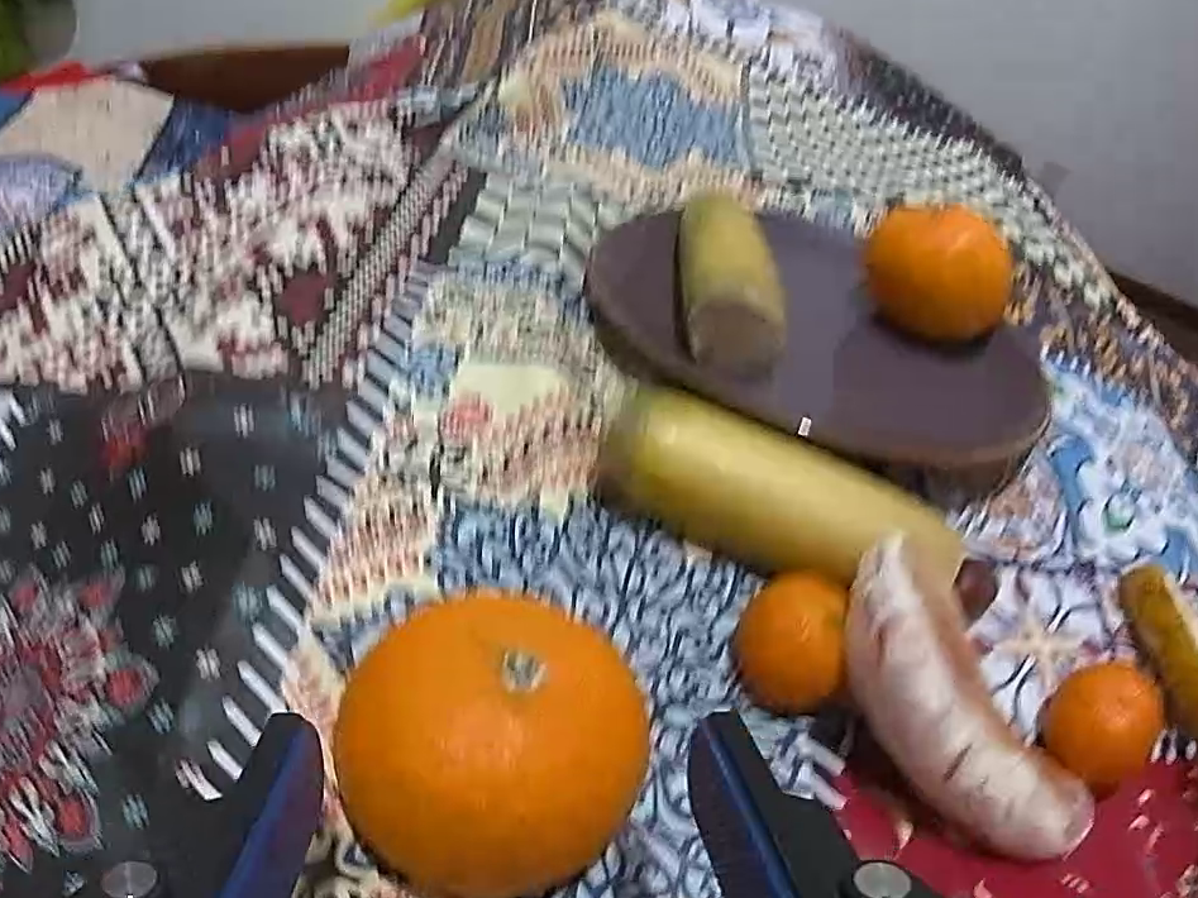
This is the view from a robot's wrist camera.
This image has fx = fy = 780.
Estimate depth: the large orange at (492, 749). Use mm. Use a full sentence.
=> The z-distance from the camera to the large orange at (492, 749) is 132 mm.
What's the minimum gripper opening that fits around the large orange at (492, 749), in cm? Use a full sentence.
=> The true width of the large orange at (492, 749) is 5.9 cm.
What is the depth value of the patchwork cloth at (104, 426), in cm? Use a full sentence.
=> The camera sees the patchwork cloth at (104, 426) at a depth of 23.5 cm.
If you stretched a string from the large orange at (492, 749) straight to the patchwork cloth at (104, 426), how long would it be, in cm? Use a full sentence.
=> The large orange at (492, 749) and the patchwork cloth at (104, 426) are 18.3 cm apart.
